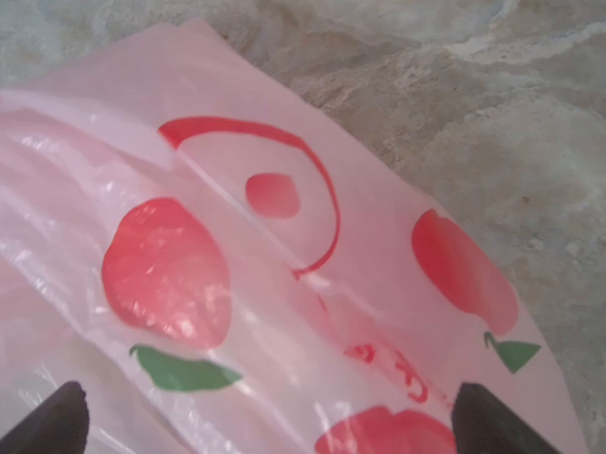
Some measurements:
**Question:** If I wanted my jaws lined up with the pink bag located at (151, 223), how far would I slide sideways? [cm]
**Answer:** Left by 4.2 centimetres.

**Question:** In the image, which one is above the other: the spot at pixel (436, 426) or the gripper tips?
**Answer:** The gripper tips.

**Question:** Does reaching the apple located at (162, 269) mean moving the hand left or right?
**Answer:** Left.

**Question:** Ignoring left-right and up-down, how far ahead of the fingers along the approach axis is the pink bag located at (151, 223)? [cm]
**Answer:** 5.0 centimetres.

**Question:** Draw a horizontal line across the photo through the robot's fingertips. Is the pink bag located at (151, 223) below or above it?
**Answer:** Above.

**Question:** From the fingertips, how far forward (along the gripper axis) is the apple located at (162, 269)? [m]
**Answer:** 0.042 metres.

